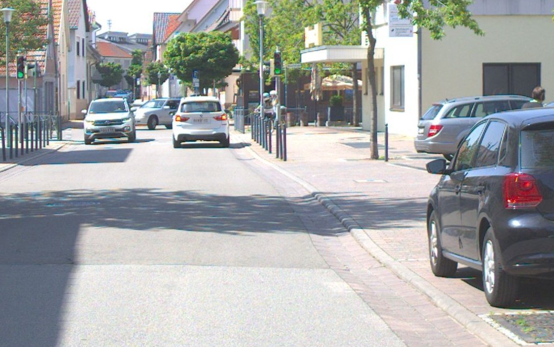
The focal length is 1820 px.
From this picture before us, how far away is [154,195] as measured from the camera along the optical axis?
89.0ft

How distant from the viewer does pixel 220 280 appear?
1586cm

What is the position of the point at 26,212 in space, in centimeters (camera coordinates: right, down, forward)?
(-342, 53, 2486)

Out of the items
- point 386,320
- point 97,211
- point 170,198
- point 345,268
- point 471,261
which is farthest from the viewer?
point 170,198

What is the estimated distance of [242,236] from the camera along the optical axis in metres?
20.3

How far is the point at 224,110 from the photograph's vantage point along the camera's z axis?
187 feet

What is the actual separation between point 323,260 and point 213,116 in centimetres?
3901

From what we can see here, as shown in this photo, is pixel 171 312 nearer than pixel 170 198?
Yes

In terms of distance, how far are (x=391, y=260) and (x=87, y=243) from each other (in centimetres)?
350

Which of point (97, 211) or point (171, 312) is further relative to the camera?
point (97, 211)

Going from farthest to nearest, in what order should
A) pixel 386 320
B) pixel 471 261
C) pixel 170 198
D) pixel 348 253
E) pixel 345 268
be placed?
pixel 170 198
pixel 348 253
pixel 345 268
pixel 471 261
pixel 386 320

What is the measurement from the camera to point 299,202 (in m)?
25.9

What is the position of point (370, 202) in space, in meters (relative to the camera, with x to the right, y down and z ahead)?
(1.29, 0.39, 25.32)

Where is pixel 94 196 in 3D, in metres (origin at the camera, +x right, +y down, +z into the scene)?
(-2.74, 0.35, 27.34)

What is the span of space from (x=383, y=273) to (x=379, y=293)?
178 centimetres

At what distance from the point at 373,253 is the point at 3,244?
4.03 meters

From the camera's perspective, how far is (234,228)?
21.6 meters

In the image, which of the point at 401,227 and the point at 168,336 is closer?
the point at 168,336

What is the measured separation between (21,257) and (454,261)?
186 inches

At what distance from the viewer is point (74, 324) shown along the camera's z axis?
13051mm

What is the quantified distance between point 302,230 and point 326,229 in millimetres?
305

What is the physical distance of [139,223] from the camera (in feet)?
73.0

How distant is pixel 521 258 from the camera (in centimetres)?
1299
